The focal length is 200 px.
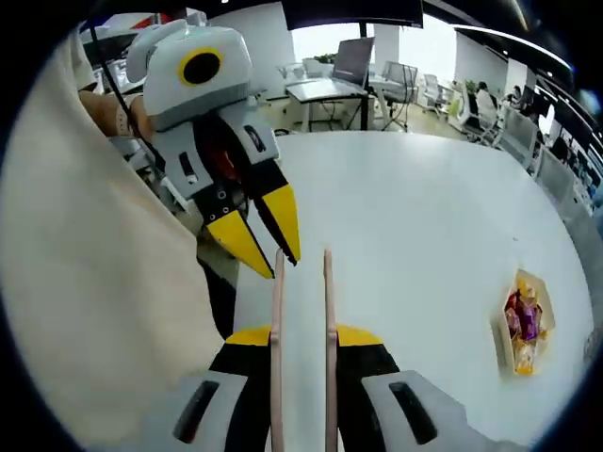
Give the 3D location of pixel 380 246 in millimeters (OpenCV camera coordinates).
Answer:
(118, 22, 299)

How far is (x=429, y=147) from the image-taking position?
506 millimetres

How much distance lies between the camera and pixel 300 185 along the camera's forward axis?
0.411m

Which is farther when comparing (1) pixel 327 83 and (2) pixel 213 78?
(1) pixel 327 83

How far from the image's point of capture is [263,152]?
12.1 centimetres

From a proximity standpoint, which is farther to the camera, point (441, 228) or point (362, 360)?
point (441, 228)

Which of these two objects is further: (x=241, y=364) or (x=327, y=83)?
(x=327, y=83)

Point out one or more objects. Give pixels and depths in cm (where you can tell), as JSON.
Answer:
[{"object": "container", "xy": [522, 321]}, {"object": "round white table", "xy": [415, 217], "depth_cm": 33.0}]

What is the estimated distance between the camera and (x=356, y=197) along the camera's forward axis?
1.227 ft

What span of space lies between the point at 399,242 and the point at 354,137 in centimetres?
39.7

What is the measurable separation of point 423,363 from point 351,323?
11.7cm

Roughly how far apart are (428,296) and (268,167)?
26.7 centimetres

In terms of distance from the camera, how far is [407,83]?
1802mm

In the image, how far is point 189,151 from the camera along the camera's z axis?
109 mm

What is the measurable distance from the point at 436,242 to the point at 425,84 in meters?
4.512

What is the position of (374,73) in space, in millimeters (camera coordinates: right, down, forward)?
(781, -1789, 1611)

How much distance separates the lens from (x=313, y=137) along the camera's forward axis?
558 millimetres

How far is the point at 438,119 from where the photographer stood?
2.799 metres
